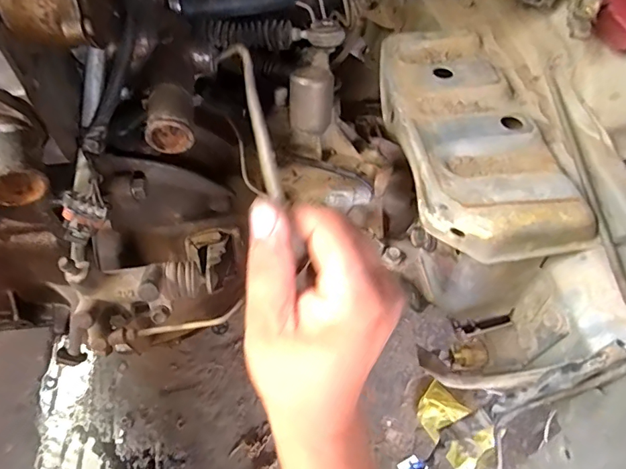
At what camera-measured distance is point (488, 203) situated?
31.6cm

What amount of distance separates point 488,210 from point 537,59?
0.675ft

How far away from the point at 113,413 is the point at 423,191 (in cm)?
152.9

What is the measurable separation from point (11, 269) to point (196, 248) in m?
0.227

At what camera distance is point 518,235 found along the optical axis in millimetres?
309

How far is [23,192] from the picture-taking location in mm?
257

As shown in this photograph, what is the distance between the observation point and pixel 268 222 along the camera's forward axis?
231 millimetres

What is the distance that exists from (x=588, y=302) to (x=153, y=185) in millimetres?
351

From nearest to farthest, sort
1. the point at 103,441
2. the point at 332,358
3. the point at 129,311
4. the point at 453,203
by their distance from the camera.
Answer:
the point at 332,358
the point at 453,203
the point at 129,311
the point at 103,441

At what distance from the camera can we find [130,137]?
38.5cm

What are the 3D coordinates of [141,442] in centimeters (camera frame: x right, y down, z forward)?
(-56.6, 68.5, 144.2)

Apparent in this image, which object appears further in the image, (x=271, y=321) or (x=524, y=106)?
(x=524, y=106)

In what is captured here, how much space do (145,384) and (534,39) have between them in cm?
155.0

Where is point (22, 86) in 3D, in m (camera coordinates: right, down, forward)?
(-0.168, -0.086, 0.249)

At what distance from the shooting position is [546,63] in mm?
418

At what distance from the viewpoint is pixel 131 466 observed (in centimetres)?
139.9

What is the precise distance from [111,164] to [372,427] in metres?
1.349

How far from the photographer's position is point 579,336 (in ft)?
1.053

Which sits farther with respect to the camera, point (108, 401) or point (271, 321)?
point (108, 401)

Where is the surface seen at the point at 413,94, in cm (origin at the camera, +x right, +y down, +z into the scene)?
(8.4, -11.7, 38.1)

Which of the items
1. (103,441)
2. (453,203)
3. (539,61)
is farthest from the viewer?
(103,441)

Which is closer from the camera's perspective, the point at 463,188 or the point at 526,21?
the point at 463,188

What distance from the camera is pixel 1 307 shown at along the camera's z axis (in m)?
0.487
